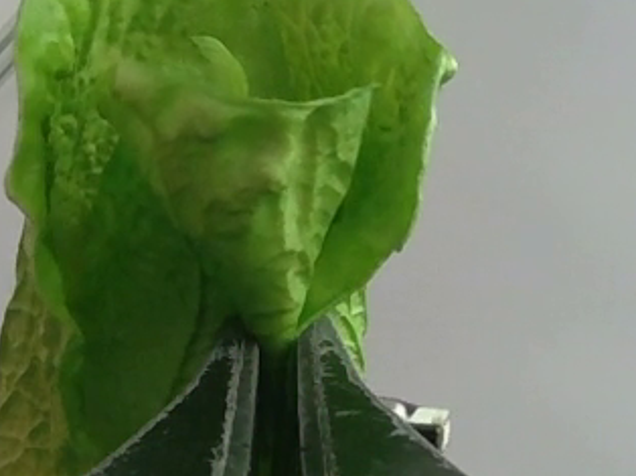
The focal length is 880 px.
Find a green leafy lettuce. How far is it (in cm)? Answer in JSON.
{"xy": [304, 108], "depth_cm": 12.0}
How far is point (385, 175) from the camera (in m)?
0.133
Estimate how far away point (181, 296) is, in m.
0.130
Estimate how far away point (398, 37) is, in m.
0.134
